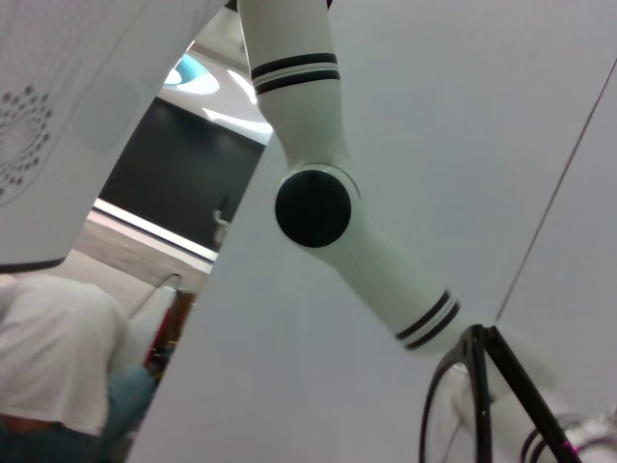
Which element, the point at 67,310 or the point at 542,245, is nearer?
the point at 542,245

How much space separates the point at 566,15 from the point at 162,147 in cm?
290.7

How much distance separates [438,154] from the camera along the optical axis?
73.8cm

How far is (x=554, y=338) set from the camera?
0.708m

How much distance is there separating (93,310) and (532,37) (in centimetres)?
113.3

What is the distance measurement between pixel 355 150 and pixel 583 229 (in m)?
0.293

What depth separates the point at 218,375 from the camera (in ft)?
2.514

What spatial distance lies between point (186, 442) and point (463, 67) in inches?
23.61

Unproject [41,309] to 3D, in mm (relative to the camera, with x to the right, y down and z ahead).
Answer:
(-620, 173, 1337)

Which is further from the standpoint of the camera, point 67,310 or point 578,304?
point 67,310

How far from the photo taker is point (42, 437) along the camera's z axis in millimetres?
1351

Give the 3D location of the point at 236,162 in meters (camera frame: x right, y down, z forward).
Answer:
(-0.443, -0.399, 3.299)

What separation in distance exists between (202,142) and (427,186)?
275.3 cm

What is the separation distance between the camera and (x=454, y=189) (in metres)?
0.732

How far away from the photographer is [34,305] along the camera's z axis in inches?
52.54

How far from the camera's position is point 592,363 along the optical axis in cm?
70.1

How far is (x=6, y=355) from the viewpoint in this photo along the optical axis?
1.299m

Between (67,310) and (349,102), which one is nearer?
(349,102)

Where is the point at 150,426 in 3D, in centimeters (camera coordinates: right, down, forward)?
(-21.7, 25.6, 77.7)

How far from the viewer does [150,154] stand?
338.0cm

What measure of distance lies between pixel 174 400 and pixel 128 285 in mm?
1161
